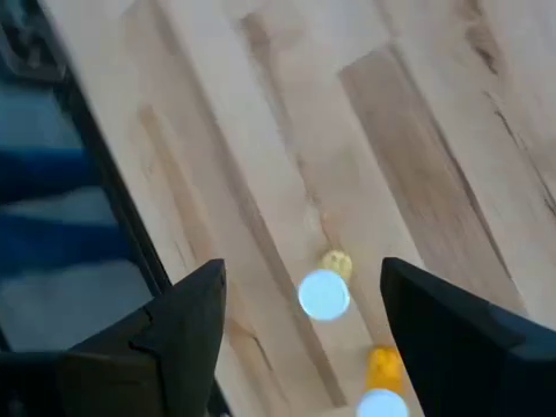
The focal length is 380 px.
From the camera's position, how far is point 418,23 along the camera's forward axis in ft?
0.735

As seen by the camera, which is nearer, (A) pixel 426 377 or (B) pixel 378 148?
(A) pixel 426 377

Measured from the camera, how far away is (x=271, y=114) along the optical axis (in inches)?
10.10

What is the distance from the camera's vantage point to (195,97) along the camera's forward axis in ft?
0.887

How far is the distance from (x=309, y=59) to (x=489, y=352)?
22.0cm

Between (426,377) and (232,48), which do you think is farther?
(232,48)

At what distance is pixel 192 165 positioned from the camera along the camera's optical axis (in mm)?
279

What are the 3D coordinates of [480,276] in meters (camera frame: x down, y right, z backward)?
(0.042, 0.126, -0.234)

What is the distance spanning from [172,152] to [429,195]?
0.184 meters

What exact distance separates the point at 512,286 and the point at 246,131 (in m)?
0.199

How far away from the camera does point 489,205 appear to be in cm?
22.8

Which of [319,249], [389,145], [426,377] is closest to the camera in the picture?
[426,377]

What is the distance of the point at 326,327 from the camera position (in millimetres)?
269

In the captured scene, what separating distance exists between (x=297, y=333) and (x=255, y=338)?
0.112 ft

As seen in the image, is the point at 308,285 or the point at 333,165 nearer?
the point at 308,285

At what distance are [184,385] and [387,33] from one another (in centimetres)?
22.9

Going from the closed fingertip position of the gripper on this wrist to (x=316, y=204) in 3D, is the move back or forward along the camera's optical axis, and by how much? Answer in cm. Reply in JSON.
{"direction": "forward", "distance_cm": 14.8}

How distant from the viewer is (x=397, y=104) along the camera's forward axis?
0.234 meters

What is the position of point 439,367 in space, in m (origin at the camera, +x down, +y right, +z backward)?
(0.033, 0.033, -0.077)

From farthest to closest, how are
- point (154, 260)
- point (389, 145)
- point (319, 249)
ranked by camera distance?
point (154, 260) → point (319, 249) → point (389, 145)

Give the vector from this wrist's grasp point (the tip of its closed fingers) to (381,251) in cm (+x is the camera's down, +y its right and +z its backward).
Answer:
(1.0, 6.0, -14.1)

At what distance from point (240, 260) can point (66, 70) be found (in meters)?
0.202

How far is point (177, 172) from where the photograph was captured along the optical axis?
0.929 feet

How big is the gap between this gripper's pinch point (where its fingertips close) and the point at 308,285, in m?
0.099

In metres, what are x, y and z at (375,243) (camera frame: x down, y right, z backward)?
(0.024, 0.065, -0.250)

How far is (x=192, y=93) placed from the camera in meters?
0.270

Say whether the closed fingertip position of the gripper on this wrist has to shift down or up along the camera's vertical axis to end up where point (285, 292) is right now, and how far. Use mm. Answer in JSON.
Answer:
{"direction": "down", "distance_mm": 43}
